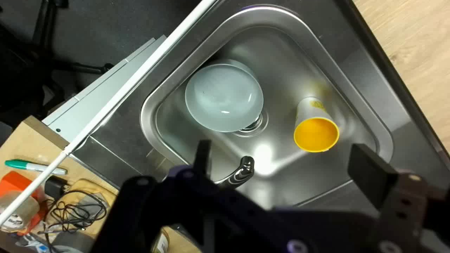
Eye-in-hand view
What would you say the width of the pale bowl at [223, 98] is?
18.2 cm.

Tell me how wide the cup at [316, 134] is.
9.9 cm.

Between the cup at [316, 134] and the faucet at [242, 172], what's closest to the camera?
The faucet.

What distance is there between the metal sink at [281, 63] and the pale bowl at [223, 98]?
16.1 cm.

